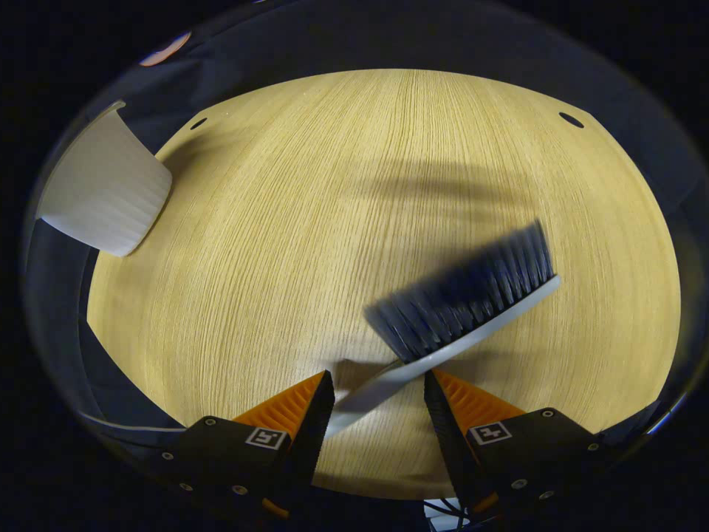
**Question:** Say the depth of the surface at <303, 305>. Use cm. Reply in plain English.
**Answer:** Close to 16.2 cm.

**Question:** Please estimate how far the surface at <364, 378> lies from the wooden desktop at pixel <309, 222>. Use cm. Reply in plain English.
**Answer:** About 13.9 cm.

